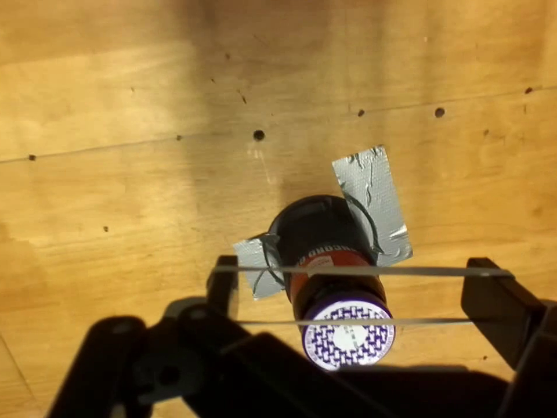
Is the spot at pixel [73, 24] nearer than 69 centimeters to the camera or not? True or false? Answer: true
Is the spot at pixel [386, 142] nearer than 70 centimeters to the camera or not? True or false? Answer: true
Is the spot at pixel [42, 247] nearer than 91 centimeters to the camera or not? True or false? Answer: true
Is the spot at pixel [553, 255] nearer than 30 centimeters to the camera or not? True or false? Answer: false
